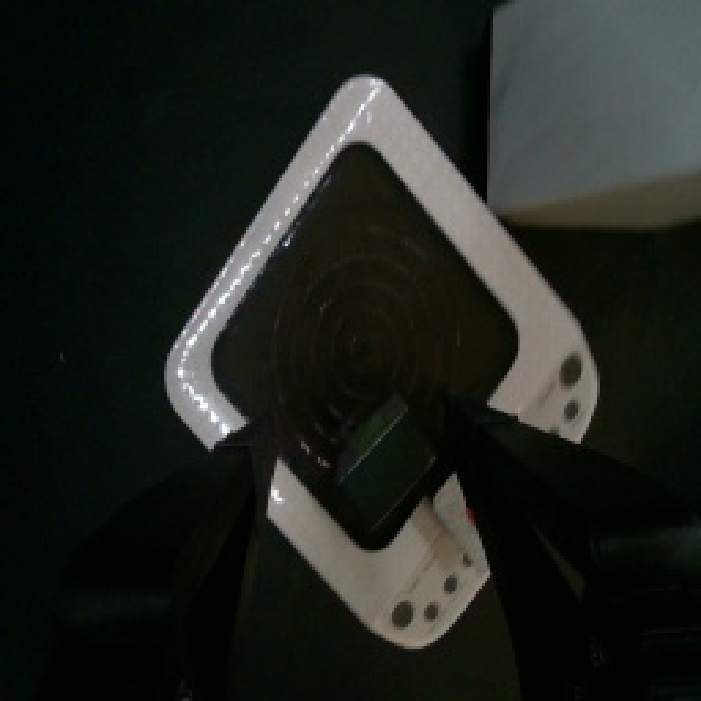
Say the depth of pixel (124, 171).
Depth: 19.6cm.
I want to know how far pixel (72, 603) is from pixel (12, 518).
Around 18.9cm.
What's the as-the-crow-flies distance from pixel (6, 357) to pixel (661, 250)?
My estimate is 31.7cm.
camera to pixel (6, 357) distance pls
About 20.3cm from the camera.
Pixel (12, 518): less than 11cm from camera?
No
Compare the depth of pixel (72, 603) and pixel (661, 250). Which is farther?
Pixel (661, 250), I'd say.
